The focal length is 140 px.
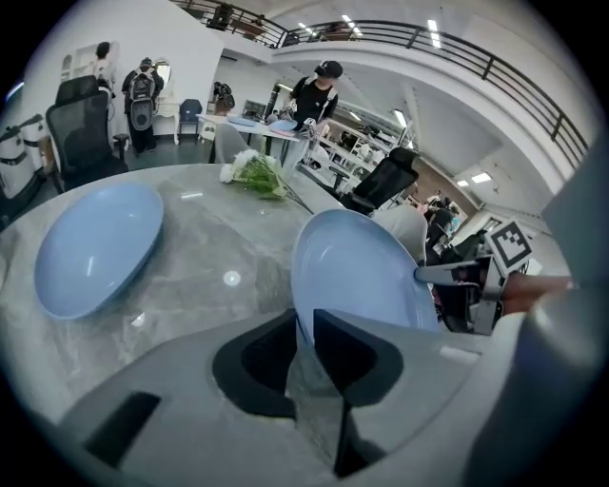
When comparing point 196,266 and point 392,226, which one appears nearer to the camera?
point 196,266

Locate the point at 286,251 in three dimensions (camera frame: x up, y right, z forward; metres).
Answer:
(-0.021, -0.031, 0.253)

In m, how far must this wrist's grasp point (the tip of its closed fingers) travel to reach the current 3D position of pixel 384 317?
0.111

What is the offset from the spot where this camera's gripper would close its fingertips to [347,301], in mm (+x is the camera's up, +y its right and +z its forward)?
(-14, 40, 38)

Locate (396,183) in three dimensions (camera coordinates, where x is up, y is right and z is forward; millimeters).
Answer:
(467, 756, 1017)

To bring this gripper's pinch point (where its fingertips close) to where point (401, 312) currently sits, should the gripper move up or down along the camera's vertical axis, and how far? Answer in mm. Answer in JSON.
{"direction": "down", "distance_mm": 47}

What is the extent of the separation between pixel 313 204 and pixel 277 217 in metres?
0.142

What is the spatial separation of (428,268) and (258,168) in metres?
0.396

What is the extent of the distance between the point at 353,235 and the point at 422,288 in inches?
5.70

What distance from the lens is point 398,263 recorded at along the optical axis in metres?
0.204

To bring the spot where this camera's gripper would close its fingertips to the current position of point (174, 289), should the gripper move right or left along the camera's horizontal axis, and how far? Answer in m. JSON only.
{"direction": "left", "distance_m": 0.169}

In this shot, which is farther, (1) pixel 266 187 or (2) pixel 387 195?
(2) pixel 387 195

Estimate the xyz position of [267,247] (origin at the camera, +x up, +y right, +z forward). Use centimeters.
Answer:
(-1.4, -6.2, 24.1)

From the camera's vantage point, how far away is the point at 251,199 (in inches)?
12.29

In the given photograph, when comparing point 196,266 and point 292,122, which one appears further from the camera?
point 292,122

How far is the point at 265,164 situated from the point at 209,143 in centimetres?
318.7

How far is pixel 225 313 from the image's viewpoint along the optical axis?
0.149 m

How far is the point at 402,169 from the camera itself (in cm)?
98.5

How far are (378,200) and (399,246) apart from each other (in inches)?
43.55

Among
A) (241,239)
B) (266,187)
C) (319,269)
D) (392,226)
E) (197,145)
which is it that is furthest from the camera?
(197,145)

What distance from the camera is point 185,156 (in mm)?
1664

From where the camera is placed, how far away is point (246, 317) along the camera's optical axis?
0.157 metres

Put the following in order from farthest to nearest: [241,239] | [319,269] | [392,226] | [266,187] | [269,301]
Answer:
1. [392,226]
2. [266,187]
3. [241,239]
4. [269,301]
5. [319,269]

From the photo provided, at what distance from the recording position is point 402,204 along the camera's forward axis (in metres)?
0.953

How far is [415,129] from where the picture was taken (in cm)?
327.8

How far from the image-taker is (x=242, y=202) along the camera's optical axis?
29.3cm

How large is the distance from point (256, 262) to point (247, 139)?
62.84 inches
